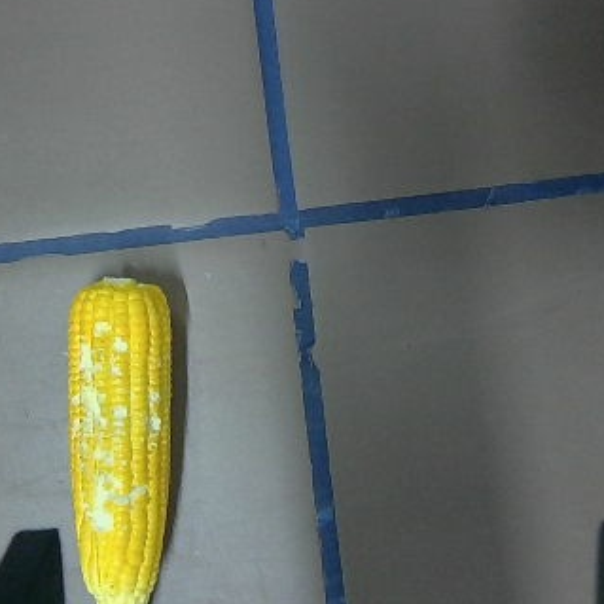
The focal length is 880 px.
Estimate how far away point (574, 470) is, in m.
0.46
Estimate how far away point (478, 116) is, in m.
0.46
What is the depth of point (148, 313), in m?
0.42
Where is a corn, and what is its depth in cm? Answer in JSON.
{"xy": [122, 315], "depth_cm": 41.6}
